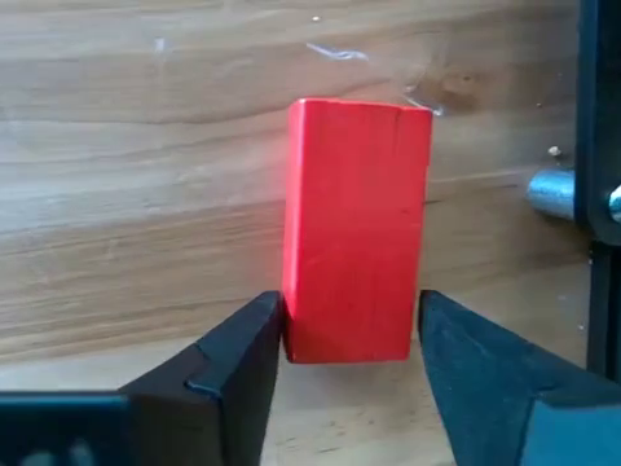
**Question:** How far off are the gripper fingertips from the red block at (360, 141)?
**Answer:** 42 mm

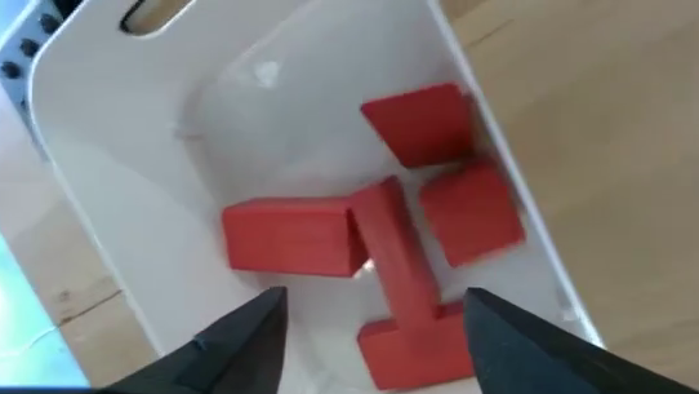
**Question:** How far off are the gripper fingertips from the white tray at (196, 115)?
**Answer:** 158 mm

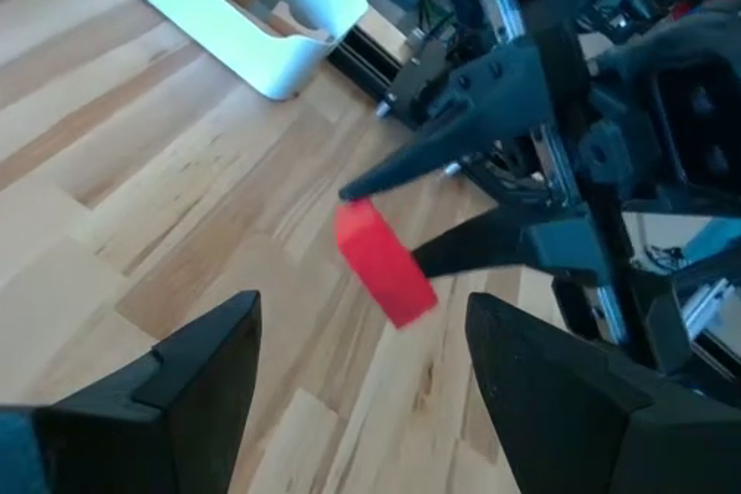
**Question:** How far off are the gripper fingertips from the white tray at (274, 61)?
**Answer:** 364 mm

